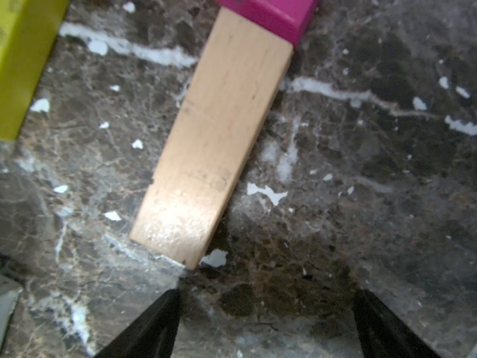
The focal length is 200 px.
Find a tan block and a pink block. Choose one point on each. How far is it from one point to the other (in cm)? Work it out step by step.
Tan block: at (211, 139), depth ≈ 7.7 cm
Pink block: at (270, 15), depth ≈ 7.4 cm
Difference in the image plane ≈ 4.8 cm
Depth difference = 7.7 - 7.4 = 0.3 cm
Straight-line distance = sqrt(difference in the image plane^2 + depth difference^2) = sqrt(4.8^2 + 0.3^2) = 4.8 cm
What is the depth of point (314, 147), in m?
0.091
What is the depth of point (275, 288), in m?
0.097
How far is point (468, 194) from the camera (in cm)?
9.2
